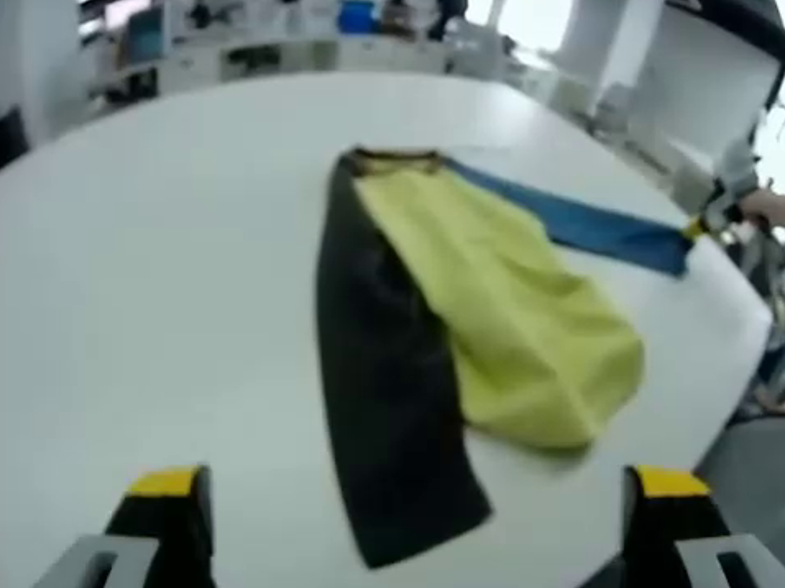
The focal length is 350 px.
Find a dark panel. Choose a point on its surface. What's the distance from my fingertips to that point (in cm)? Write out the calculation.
Where the fingertips would meet: at (407, 459), depth: about 12.4 cm
Dark panel: at (385, 383), depth: about 24.6 cm
Forward = object depth - fingertip depth = 24.6 - 12.4 = 12.2 cm
Right of the fingertips: about -1.8 cm
Down from the fingertips: about -0.8 cm
Distance = sqrt(forward^2 + right^2 + down^2) = sqrt(12.2^2 + (-1.8)^2 + (-0.8)^2) = 12.4 cm
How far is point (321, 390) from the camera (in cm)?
24.4
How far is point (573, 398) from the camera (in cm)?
22.6
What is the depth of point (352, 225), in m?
0.335
